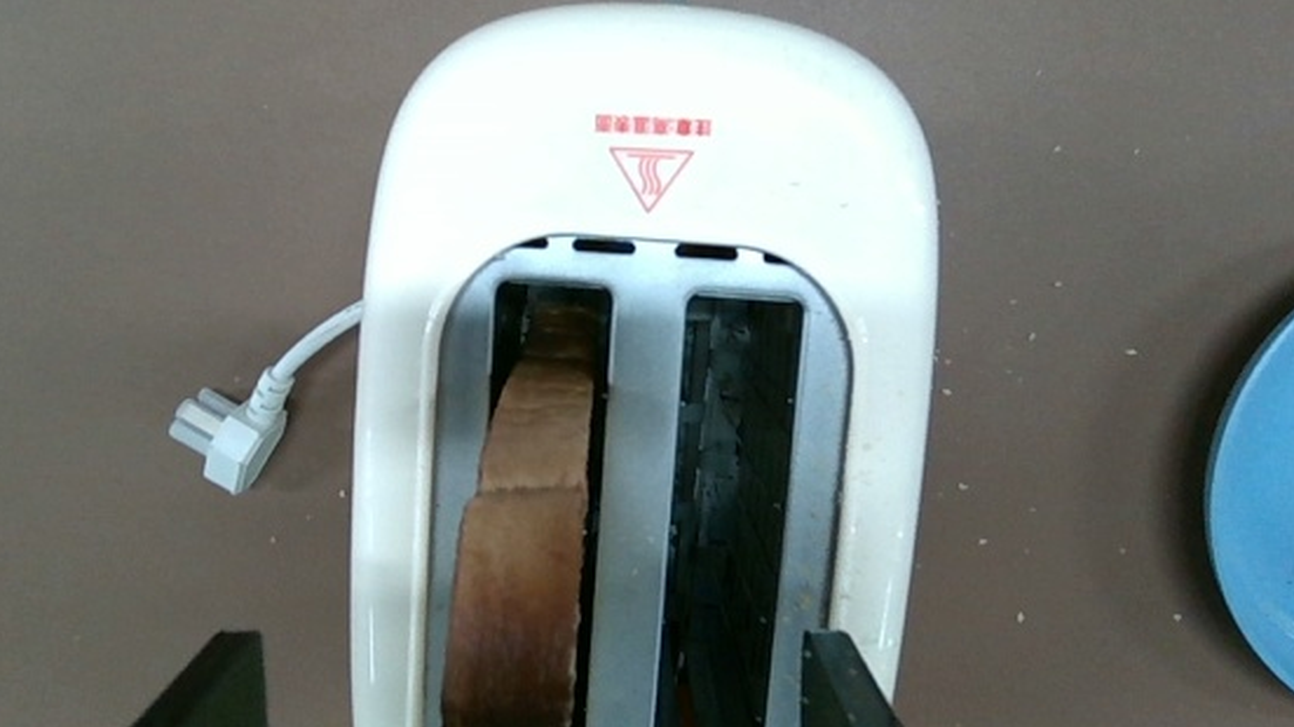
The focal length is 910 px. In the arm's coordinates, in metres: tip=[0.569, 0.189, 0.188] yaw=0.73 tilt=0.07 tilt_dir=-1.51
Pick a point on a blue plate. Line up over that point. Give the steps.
Blue plate: pixel (1271, 488)
Where the gripper would land: (537, 648)
Offset right in the picture ≈ 0.264 m
Offset up in the picture ≈ -0.042 m, after correcting for the viewing angle (in raw pixels, the point is above the landing spot)
Picture right, in the arm's axes = (cos(yaw), sin(yaw)) = (cos(0.73), sin(0.73)) = (0.745, 0.667)
Picture up, in the arm's axes = (-sin(yaw), cos(yaw)) = (-0.667, 0.745)
Move = offset right * picture right + offset up * picture up = 0.264 * (0.745, 0.667) + (-0.042) * (-0.667, 0.745) = (0.225, 0.145) m
Target = tip + move = (0.569, 0.189) + (0.225, 0.145) = (0.794, 0.334) m
Distance to move = sqrt(0.225^2 + 0.145^2) = 0.268 m
Lined up before the move (within 0.02 m)? 0.268 >= 0.02, so no
